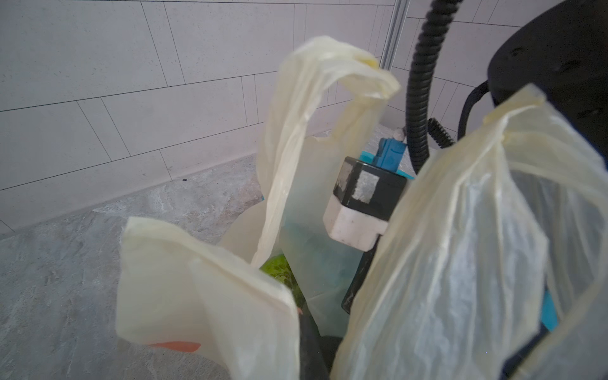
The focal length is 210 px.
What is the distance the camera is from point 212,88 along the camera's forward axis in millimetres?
491

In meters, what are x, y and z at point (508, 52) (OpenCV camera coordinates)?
(0.110, -0.071, 0.111)

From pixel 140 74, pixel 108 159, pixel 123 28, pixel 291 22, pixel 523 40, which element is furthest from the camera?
pixel 291 22

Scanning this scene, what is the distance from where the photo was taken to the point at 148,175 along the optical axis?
51.0cm

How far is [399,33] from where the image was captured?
26.38 inches

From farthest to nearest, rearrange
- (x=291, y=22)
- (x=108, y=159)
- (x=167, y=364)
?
(x=291, y=22) → (x=108, y=159) → (x=167, y=364)

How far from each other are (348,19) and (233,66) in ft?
1.156

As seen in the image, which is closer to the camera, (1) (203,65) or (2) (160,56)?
(2) (160,56)

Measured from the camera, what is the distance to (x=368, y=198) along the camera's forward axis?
0.096m

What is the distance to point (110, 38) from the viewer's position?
36.3 cm

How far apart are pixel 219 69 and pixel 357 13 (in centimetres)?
41.7

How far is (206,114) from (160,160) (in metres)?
0.152

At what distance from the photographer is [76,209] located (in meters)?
0.443

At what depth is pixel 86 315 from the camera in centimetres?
30.2

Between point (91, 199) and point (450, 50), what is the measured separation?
3.176 ft

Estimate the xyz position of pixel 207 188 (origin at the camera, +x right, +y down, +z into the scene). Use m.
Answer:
(-0.205, -0.018, 0.487)

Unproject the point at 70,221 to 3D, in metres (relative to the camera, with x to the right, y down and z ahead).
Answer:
(-0.451, 0.045, 0.419)

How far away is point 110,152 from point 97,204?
0.110 metres

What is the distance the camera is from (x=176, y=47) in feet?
1.367

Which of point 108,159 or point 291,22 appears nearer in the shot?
point 108,159

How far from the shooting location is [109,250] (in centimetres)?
37.7

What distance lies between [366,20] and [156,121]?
2.046 ft

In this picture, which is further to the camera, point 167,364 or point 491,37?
point 491,37
